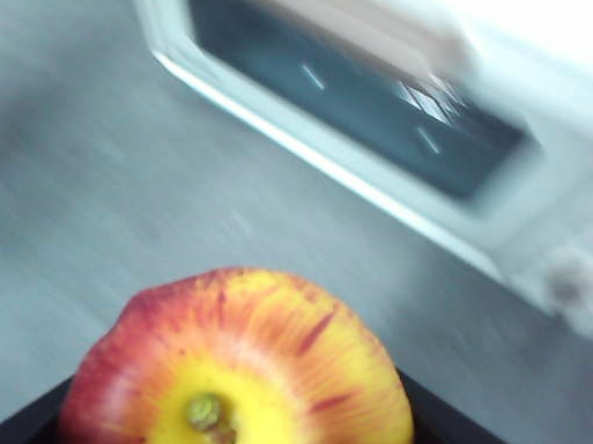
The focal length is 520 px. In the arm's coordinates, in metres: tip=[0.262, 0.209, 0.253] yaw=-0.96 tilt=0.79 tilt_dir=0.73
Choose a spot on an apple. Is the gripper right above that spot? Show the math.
Apple: pixel (235, 406)
Going straight down, the gripper lands at: (236, 386)
Error right in the image ≈ 0.003 m
Error up in the image ≈ -0.010 m
Image right, in the arm's axes = (cos(yaw), sin(yaw)) = (cos(-0.96), sin(-0.96)) = (0.574, -0.819)
Image up, in the arm's axes = (-sin(yaw), cos(yaw)) = (0.819, 0.574)
Move = error right * image right + error up * image up = 0.003 * (0.574, -0.819) + (-0.010) * (0.819, 0.574) = (-0.006, -0.008) m
Target = tip + move = (0.262, 0.209) + (-0.006, -0.008) = (0.256, 0.201) m
Length of the move = sqrt((-0.006)^2 + (-0.008)^2) = 0.010 m
Lined up (within 0.02 m)? 0.010 < 0.02, so yes
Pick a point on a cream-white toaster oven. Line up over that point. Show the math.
Cream-white toaster oven: pixel (501, 216)
Going straight down, the gripper lands at: (236, 386)
Error right in the image ≈ 0.131 m
Error up in the image ≈ 0.115 m
Image right, in the arm's axes = (cos(yaw), sin(yaw)) = (cos(-0.96), sin(-0.96)) = (0.574, -0.819)
Image up, in the arm's axes = (-sin(yaw), cos(yaw)) = (0.819, 0.574)
Move = error right * image right + error up * image up = 0.131 * (0.574, -0.819) + 0.115 * (0.819, 0.574) = (0.169, -0.041) m
Target = tip + move = (0.262, 0.209) + (0.169, -0.041) = (0.431, 0.168) m
Length of the move = sqrt(0.169^2 + (-0.041)^2) = 0.174 m
Lined up to begin with (within 0.02 m)? 0.174 >= 0.02, so no
